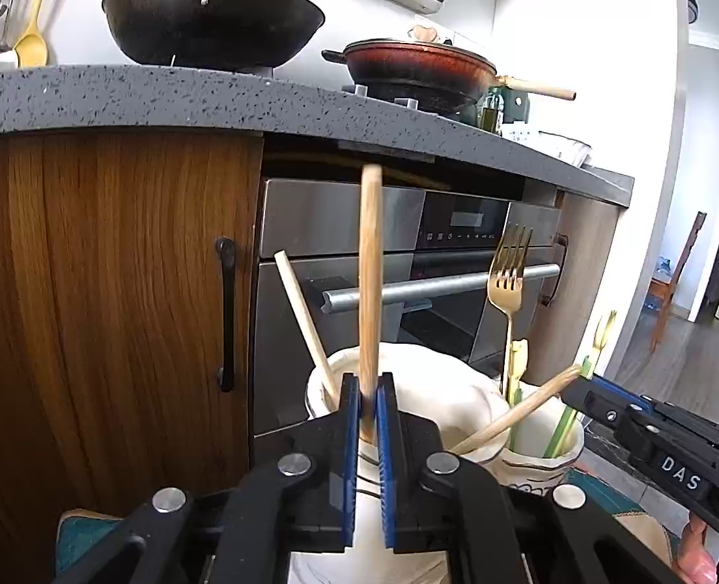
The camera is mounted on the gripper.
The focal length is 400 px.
For this image, determine the depth of the surface at (699, 335). Give it in meters.
2.324
For this image, determine the depth of the surface at (349, 128). Give it in meters.
0.328
For this image, determine the depth of the surface at (60, 200). Give it in meters.
0.229
For this image, determine the depth of the surface at (637, 411). Give it in meters.
0.157
For this image, determine the depth of the surface at (208, 273). Give it in meters.
0.329
